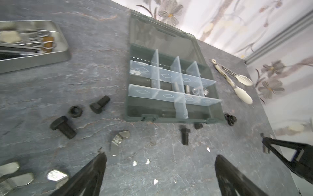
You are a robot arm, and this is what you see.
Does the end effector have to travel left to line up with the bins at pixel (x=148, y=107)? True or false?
true

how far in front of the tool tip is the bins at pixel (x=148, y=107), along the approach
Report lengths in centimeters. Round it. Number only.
19

